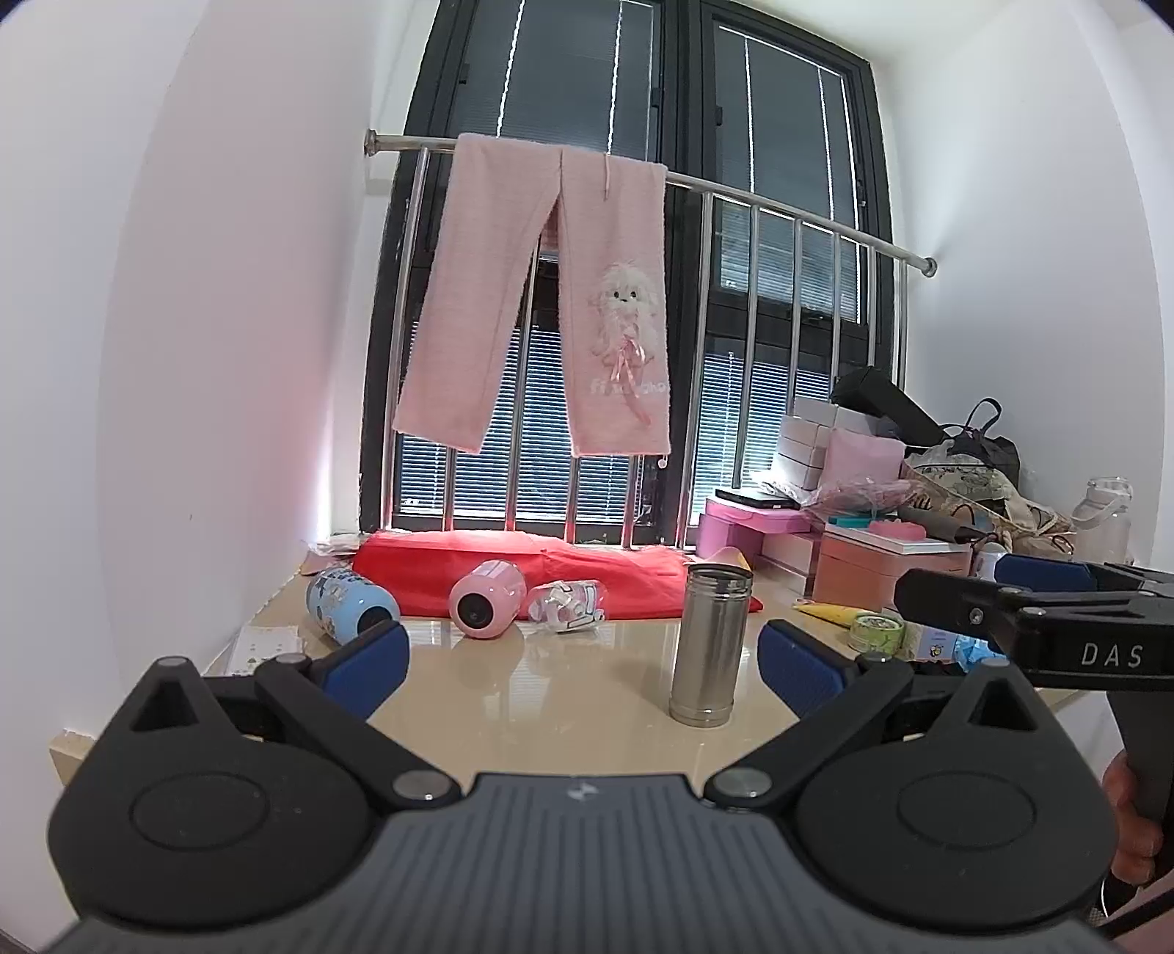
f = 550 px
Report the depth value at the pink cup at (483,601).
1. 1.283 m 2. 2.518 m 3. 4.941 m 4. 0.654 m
4.

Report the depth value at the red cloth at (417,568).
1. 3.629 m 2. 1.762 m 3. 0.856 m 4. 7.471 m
3.

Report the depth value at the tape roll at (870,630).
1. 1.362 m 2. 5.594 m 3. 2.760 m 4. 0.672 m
4.

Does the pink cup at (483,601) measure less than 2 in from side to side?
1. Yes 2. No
2.

